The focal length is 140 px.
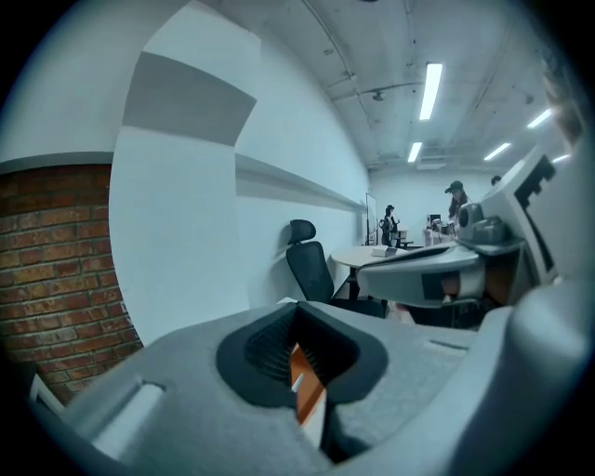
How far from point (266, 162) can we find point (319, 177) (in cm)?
62.0

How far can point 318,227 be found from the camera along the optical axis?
4.817 ft

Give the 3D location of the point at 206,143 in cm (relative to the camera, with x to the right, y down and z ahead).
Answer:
(-31.8, -32.6, 39.3)

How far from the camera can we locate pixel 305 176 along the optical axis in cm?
97.8

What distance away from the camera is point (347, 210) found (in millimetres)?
2366

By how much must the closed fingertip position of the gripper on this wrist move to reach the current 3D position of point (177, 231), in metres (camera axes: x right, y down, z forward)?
(-0.367, -0.068, 0.236)

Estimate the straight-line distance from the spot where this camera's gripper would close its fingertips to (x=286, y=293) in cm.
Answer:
102.8

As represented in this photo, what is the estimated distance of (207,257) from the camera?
42.5cm

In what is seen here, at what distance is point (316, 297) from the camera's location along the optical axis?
37.23 inches

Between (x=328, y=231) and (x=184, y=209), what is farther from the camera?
(x=328, y=231)

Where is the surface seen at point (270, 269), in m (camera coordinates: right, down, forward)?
(-0.181, 0.222, 0.912)

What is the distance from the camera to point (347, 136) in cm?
218.3

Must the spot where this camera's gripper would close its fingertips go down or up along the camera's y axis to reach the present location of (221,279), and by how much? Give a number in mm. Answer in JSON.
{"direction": "down", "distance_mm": 105}

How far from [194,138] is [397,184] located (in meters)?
5.301

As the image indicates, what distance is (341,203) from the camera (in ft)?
6.993

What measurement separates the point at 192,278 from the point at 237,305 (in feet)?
0.706

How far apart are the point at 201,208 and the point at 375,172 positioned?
5.284 metres

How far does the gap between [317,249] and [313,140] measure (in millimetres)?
972

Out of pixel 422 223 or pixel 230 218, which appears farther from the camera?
pixel 422 223

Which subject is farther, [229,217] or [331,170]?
[331,170]

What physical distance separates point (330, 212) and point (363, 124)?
2.160 m

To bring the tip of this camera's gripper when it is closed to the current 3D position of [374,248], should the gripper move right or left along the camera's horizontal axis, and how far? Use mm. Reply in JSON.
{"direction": "right", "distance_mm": 853}

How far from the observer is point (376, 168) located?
4195 millimetres

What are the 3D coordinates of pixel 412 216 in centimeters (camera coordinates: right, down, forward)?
(371.5, -64.0, 378.6)

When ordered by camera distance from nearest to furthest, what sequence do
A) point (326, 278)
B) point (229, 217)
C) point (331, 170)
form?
point (229, 217), point (326, 278), point (331, 170)

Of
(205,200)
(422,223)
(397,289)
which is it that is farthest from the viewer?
(422,223)

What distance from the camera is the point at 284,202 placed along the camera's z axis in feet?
3.379
